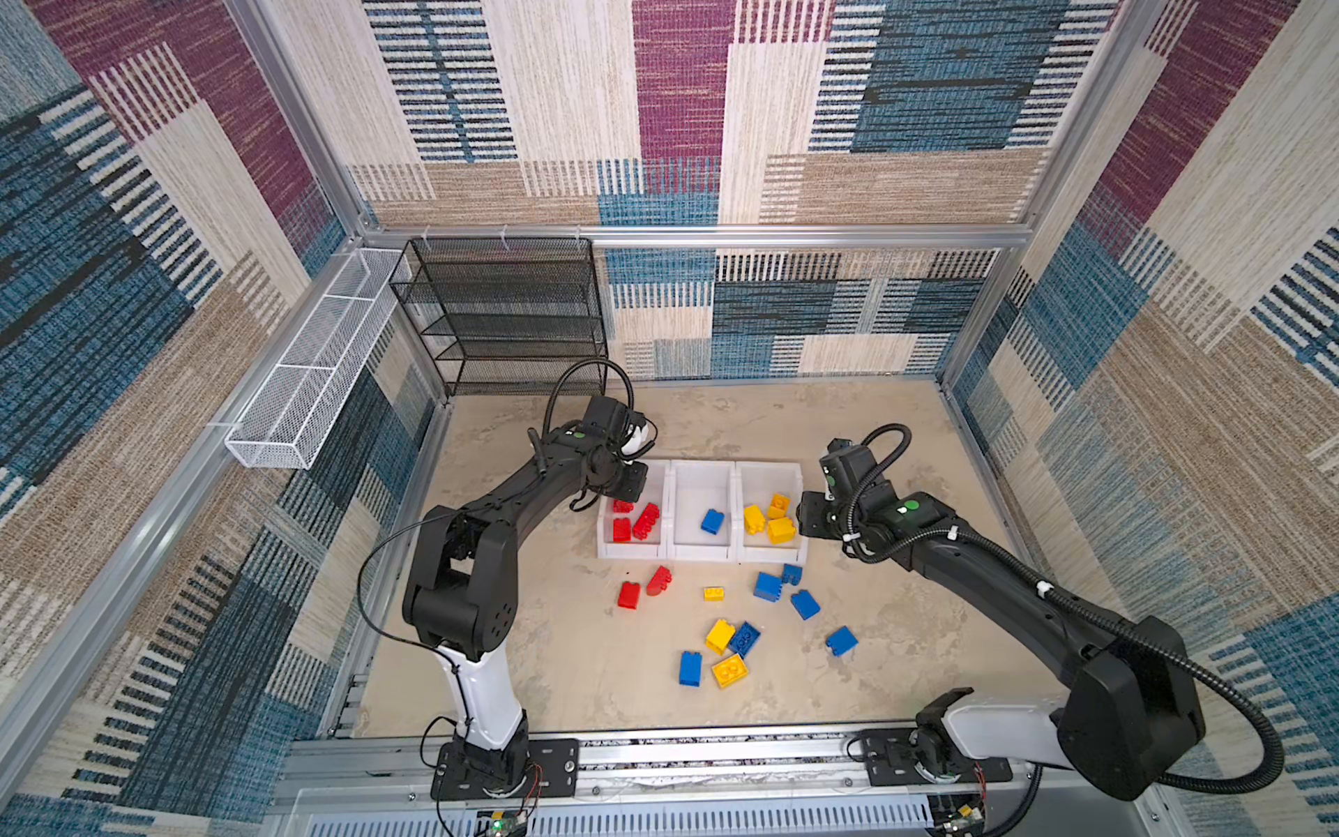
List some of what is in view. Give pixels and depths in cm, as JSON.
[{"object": "red lego brick upright", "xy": [629, 594], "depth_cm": 92.2}, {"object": "blue lego brick", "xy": [791, 573], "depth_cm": 90.9}, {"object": "blue lego in bin", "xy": [712, 522], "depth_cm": 99.5}, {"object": "red curved lego brick", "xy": [660, 579], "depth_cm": 90.4}, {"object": "yellow lego brick", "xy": [722, 632], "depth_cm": 84.5}, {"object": "yellow flat lego plate", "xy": [730, 671], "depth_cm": 82.1}]
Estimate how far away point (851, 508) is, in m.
0.632
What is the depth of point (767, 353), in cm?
121.8
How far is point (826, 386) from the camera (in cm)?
122.7
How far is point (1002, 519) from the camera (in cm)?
105.3
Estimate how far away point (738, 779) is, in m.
0.740
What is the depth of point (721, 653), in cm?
84.6
